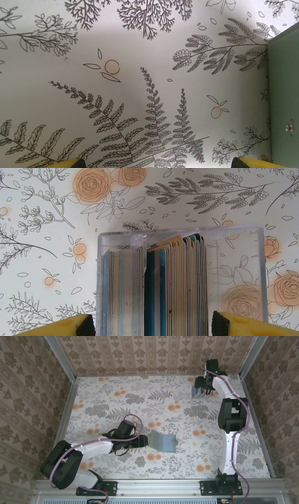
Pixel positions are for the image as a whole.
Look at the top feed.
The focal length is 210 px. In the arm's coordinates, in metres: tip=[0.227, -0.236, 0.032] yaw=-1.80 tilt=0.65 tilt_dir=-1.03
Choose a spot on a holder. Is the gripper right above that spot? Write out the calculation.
Holder: pixel (293, 97)
Where the gripper would land: (141, 155)
Error right in the picture: about 0.077 m
Error up in the picture: about 0.030 m
Picture right, in the arm's axes = (cos(yaw), sin(yaw)) = (cos(-1.80), sin(-1.80)) = (-0.227, -0.974)
Picture up, in the arm's axes = (-sin(yaw), cos(yaw)) = (0.974, -0.227)
Move = error right * picture right + error up * picture up = 0.077 * (-0.227, -0.974) + 0.030 * (0.974, -0.227) = (0.012, -0.082) m
New position = tip + move = (0.227, -0.236) + (0.012, -0.082) = (0.239, -0.318) m
Distance to move = sqrt(0.012^2 + (-0.082)^2) = 0.083 m
Lined up (within 0.02 m)? 0.083 >= 0.02, so no
